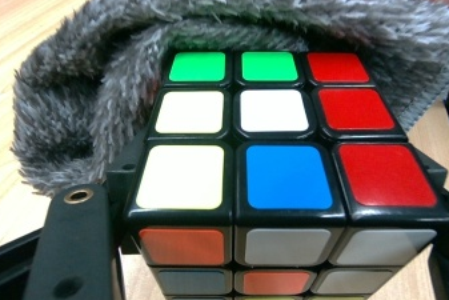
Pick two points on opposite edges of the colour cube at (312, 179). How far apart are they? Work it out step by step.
Physical span ~ 7.1 cm
Opposite edges: (136, 179), (428, 179)
Apparent span = 428 - 136 = 292 px
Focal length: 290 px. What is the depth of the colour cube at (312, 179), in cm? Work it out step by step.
Depth = focal length * physical span / apparent span = 290 * 7.1 / 292 = 7.1 cm
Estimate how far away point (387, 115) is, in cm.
8.3
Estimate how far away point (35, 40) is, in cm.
32.8
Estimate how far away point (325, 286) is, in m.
0.087
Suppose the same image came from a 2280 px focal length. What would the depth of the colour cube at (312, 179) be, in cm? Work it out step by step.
Depth = focal length * physical span / apparent span = 2280 * 7.1 / 292 = 55.4 cm
